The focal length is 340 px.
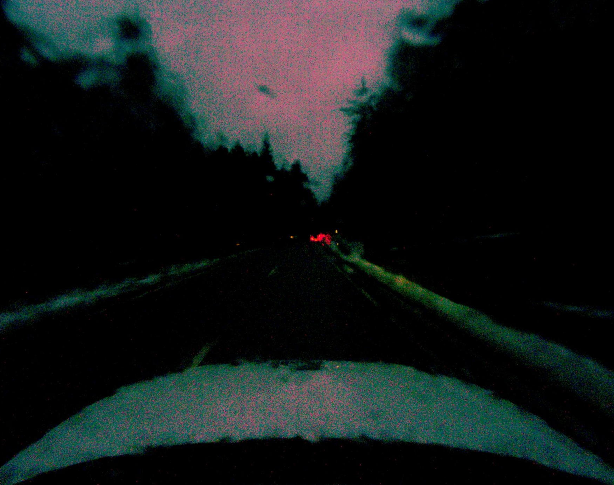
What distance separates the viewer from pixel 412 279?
9408 millimetres

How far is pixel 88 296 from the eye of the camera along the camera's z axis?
10367 mm

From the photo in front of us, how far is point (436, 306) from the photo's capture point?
260 inches

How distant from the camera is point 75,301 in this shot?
8.76 metres

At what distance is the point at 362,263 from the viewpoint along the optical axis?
1593cm

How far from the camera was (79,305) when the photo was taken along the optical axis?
799 cm

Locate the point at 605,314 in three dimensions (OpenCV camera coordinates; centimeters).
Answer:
(300, 71, 359)

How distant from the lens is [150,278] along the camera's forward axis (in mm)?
14245

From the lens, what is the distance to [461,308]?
612 centimetres

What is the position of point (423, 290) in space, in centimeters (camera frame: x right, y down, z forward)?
(274, 108, 826)

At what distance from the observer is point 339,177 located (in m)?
65.1
